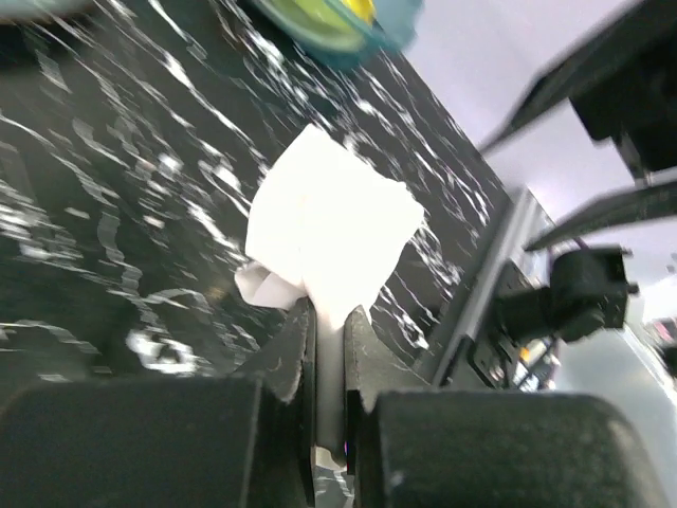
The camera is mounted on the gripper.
the white underwear at pixel (x=331, y=217) camera distance ... 0.134 metres.
the spot at (x=588, y=82) depth ... 0.212 metres.
the spot at (x=537, y=176) z-depth ... 0.709 metres.
greater camera distance (the spot at (x=208, y=334), the spot at (x=455, y=236)) ... The spot at (x=455, y=236).
camera-to-spot at (x=78, y=75) distance ... 0.312 metres.
camera-nearest of the spot at (x=134, y=151) and the spot at (x=270, y=35) ... The spot at (x=134, y=151).
